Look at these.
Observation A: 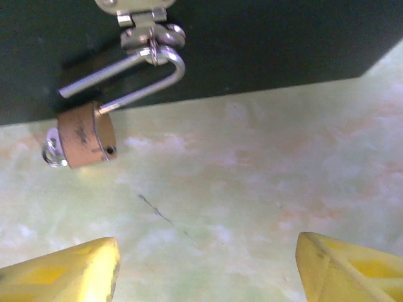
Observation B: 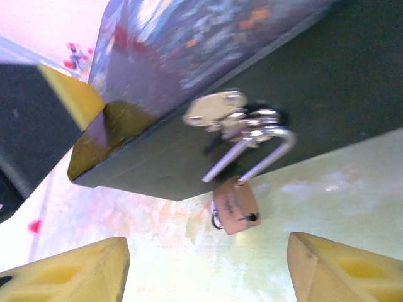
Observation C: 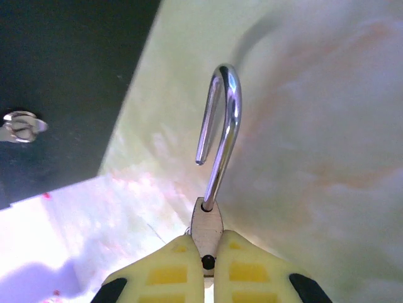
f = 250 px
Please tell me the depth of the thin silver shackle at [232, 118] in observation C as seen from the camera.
7 cm
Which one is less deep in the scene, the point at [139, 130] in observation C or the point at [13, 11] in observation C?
The point at [13, 11] in observation C
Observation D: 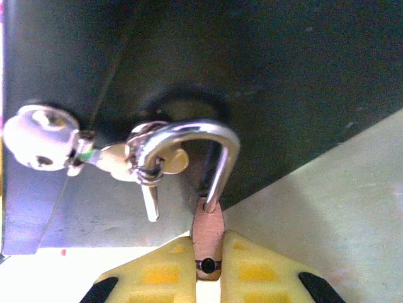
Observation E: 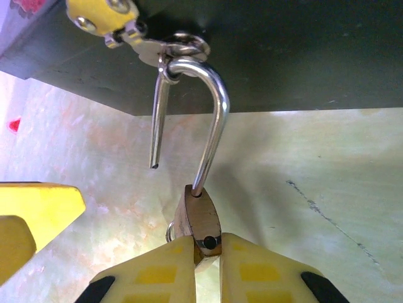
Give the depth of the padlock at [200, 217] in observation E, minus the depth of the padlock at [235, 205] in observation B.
-4 cm
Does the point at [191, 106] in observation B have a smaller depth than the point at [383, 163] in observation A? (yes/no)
Yes
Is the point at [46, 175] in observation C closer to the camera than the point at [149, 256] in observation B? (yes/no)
Yes
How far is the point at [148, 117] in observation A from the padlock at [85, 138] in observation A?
4 cm
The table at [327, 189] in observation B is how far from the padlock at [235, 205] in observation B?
5 cm
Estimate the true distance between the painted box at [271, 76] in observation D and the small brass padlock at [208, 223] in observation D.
6 cm
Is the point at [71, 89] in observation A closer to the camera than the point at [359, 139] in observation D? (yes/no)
No
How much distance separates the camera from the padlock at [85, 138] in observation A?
12 cm
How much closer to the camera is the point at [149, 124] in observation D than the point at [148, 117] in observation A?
8 cm
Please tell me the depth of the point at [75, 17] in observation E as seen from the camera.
6 cm
